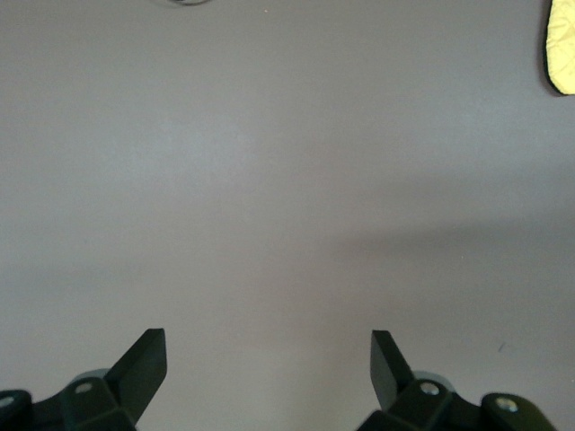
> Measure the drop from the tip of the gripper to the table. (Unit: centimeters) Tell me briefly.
I'd estimate 42.4 cm.
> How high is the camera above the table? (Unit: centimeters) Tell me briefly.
It's 57.6 cm up.
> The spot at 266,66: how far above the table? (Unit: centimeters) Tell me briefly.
It's 0.0 cm up.
